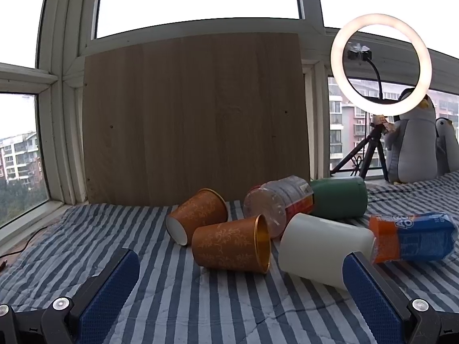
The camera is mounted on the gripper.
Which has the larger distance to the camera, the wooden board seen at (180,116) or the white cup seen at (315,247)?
Farther: the wooden board
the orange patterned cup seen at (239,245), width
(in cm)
5.9 cm, roughly.
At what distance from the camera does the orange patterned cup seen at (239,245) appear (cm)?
Estimated at 26.9 cm.
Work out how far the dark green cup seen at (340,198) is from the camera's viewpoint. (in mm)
Around 410 mm.
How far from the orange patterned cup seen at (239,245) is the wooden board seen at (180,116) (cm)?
Roughly 36.9 cm in a straight line.
